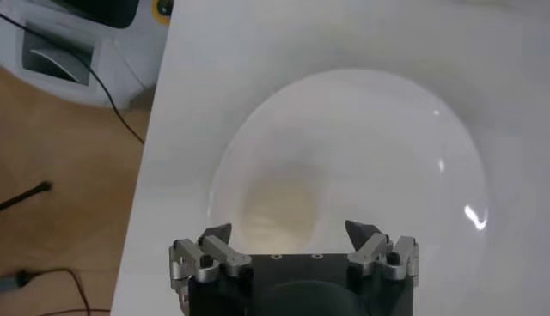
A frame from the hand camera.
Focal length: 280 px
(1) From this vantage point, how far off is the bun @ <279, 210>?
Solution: 31.1 cm
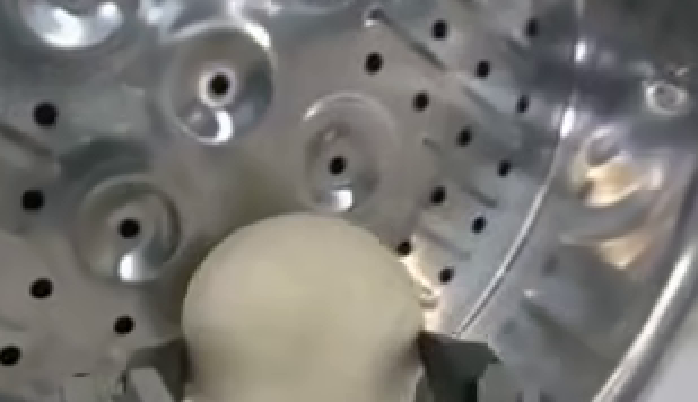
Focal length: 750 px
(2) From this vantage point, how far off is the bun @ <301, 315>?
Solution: 22.7 cm
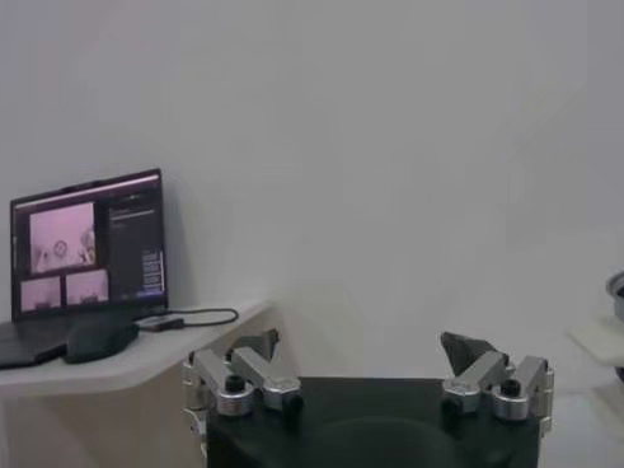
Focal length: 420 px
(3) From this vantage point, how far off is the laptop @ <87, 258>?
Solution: 81.3 cm
